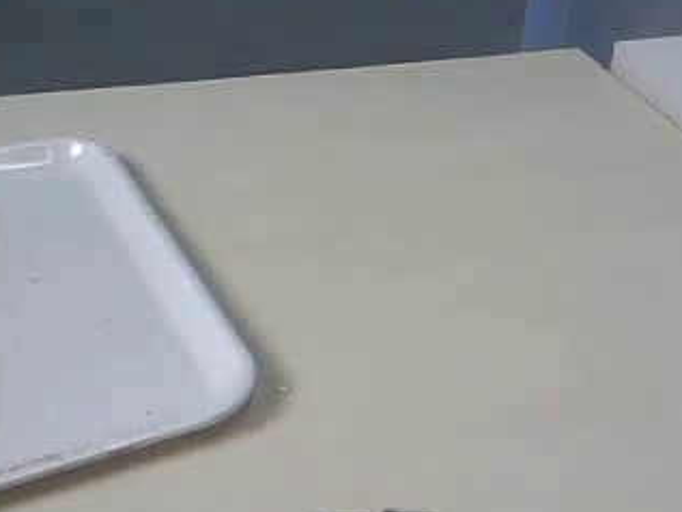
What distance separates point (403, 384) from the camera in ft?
1.380

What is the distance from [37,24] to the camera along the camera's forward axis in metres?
0.838

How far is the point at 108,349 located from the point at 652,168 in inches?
12.29

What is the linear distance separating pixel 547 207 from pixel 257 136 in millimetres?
174

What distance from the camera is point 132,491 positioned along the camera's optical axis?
37.0cm

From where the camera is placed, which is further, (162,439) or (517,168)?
(517,168)

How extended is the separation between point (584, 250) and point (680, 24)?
66.4cm

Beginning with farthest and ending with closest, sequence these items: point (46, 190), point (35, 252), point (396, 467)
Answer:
point (46, 190) > point (35, 252) > point (396, 467)

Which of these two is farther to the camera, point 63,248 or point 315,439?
point 63,248

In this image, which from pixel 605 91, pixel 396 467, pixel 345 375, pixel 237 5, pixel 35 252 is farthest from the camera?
pixel 237 5

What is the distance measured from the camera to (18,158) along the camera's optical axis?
573mm

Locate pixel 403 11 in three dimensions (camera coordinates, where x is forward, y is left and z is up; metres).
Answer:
(0.962, -0.056, 0.219)

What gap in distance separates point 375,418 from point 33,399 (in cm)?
13.1

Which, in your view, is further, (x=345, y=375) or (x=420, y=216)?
(x=420, y=216)

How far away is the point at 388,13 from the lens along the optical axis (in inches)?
37.70

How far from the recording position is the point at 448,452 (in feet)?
1.270

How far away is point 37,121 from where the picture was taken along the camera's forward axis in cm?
62.3

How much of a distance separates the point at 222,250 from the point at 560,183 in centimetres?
18.5

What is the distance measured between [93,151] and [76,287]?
0.117 metres

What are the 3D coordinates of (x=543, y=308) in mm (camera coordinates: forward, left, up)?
(465, -90, -23)

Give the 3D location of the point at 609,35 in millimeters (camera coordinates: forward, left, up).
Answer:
(1062, -268, 219)

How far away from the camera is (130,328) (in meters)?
0.450

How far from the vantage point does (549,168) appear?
576mm
